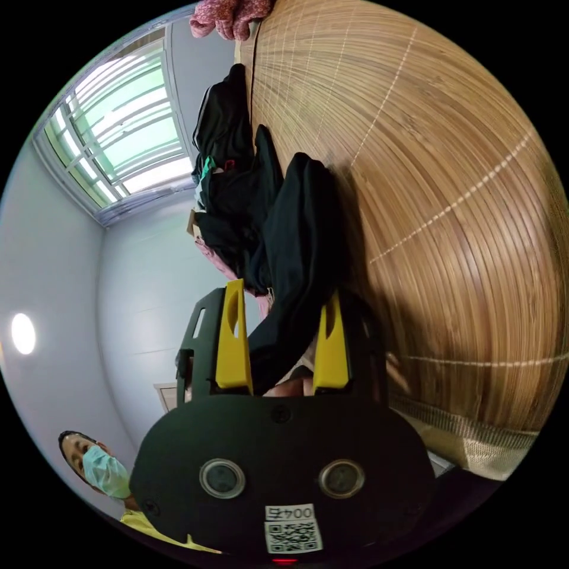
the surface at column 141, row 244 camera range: 2.139 m
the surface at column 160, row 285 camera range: 2.084 m
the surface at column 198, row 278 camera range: 2.209 m
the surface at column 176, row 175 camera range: 2.128 m
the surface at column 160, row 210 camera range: 2.305 m
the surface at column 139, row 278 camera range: 2.035 m
